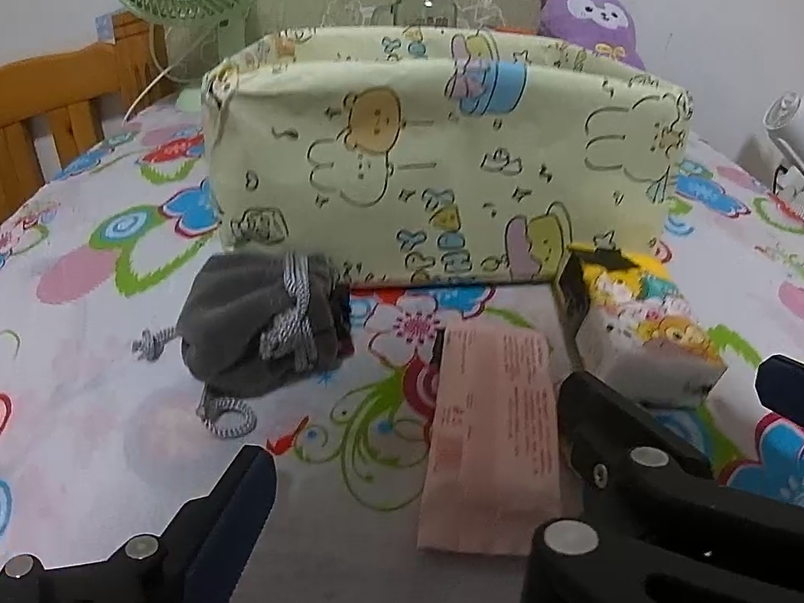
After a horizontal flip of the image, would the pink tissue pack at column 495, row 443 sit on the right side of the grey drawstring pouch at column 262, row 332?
no

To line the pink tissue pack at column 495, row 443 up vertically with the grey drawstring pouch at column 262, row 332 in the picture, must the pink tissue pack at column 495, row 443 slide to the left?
yes

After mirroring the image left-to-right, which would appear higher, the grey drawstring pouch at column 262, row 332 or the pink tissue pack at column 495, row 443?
the grey drawstring pouch

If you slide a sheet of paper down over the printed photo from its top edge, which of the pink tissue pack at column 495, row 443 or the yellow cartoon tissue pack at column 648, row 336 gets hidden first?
the yellow cartoon tissue pack

